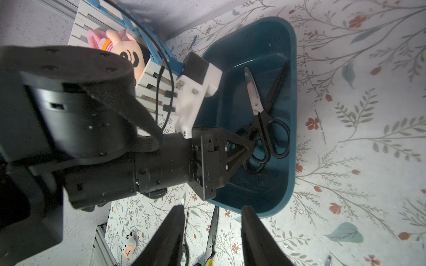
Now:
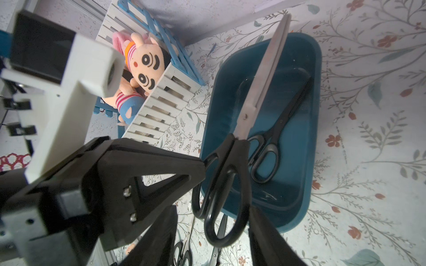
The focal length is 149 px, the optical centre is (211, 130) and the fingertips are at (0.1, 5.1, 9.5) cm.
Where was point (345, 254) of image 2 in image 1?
[327, 229]
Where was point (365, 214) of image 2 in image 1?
[343, 190]
